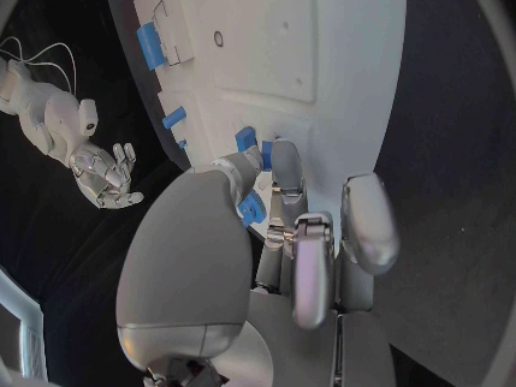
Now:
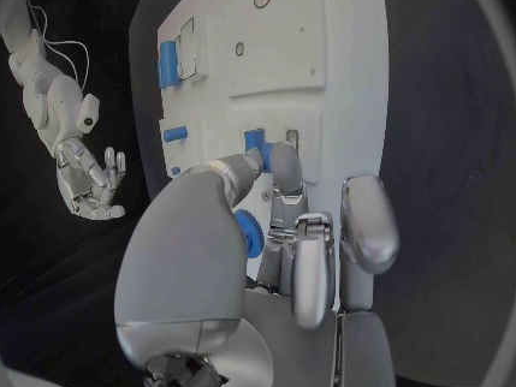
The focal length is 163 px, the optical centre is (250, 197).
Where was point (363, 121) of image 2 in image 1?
[354, 143]
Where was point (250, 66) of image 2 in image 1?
[233, 61]
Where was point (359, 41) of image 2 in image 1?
[359, 49]
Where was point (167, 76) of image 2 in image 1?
[152, 61]
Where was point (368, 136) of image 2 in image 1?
[357, 158]
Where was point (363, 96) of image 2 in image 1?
[357, 118]
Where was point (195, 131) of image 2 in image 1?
[192, 112]
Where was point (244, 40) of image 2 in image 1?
[222, 29]
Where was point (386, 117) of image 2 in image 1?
[380, 145]
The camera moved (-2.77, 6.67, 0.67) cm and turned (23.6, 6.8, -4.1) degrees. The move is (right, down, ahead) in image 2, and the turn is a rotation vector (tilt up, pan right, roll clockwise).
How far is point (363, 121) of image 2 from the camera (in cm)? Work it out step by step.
Same point in image 1: (354, 143)
Lens distortion: too large to triangulate
Depth ≈ 10.6 cm
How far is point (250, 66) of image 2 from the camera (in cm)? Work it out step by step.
Same point in image 1: (233, 61)
Lens distortion: too large to triangulate
Depth ≈ 14.7 cm
